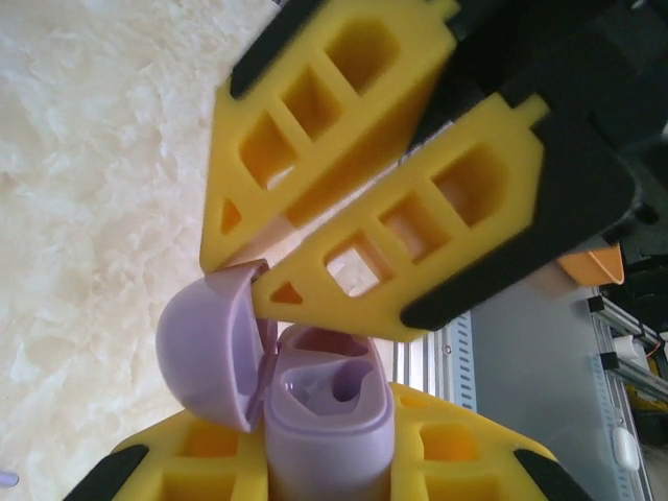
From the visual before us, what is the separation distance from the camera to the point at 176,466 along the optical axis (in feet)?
0.191

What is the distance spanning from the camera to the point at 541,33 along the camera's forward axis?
2.74 inches

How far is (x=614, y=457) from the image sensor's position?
0.632 metres

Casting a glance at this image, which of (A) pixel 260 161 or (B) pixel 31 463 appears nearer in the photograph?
(A) pixel 260 161

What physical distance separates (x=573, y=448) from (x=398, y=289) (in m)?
0.660

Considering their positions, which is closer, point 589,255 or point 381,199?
point 381,199

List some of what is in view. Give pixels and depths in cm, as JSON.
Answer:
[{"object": "flipped-back lid", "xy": [209, 344], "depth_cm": 5.7}, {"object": "lilac plastic clamshell charging case", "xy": [329, 418], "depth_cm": 5.8}]

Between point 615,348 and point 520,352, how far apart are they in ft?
1.188

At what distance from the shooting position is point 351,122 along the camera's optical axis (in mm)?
68

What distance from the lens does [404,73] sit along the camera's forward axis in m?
0.064

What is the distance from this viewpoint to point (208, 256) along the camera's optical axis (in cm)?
8.1

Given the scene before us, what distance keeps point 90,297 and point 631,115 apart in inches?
11.93

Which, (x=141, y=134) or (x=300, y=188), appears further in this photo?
(x=141, y=134)

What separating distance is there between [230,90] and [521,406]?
0.579 meters

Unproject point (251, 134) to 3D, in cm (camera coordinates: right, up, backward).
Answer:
(-1.4, 2.2, -7.6)

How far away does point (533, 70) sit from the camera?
0.059 meters

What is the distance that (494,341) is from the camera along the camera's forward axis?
0.548m

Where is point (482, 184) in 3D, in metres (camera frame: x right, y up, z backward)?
(0.025, 0.011, -0.065)
